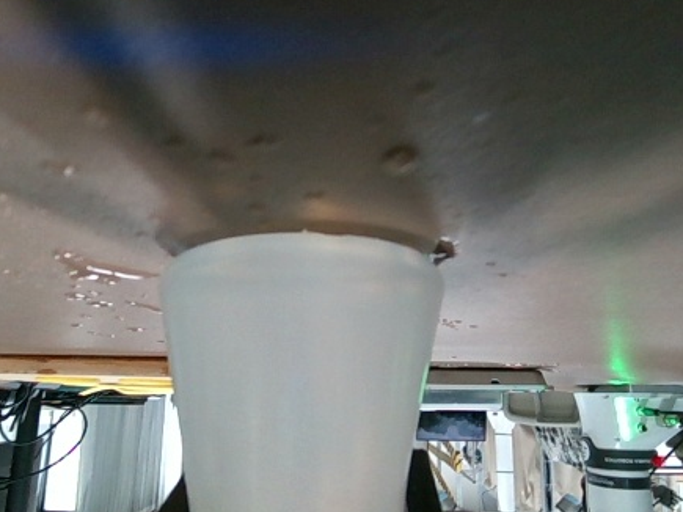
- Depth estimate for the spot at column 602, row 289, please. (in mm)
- approx. 190 millimeters
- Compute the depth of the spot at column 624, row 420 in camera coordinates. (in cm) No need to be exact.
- approx. 109 centimeters
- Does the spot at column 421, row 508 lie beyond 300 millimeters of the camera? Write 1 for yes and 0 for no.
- 0
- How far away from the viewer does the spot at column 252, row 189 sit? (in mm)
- approx. 105 millimeters
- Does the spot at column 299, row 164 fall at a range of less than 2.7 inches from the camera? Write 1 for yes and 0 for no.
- 0
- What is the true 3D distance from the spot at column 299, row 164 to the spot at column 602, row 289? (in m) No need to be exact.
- approx. 0.13 meters
